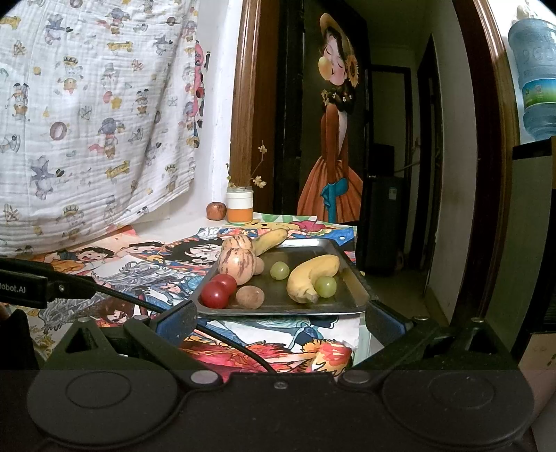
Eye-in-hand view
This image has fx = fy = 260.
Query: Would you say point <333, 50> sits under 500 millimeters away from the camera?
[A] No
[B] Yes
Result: A
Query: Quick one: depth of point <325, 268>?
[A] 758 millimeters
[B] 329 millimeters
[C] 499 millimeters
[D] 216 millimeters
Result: B
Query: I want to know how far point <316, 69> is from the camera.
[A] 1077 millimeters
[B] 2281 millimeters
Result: A
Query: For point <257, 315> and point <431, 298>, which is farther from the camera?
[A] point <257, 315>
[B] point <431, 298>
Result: B
